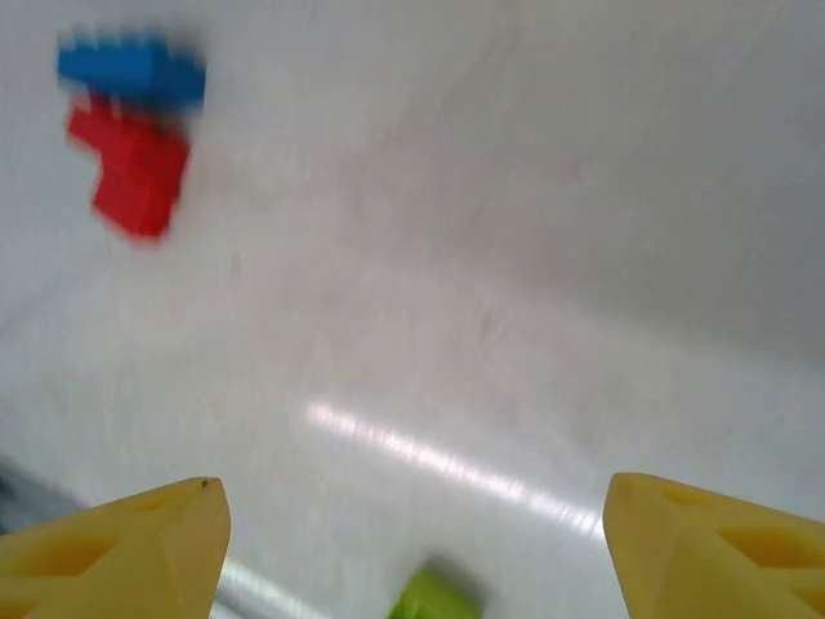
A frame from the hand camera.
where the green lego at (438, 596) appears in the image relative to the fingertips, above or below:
below
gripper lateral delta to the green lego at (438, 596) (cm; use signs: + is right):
+1
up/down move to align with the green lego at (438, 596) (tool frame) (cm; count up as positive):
-12
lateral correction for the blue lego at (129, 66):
left
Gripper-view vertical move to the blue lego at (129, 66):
up
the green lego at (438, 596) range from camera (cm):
20
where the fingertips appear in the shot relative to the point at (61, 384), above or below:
below
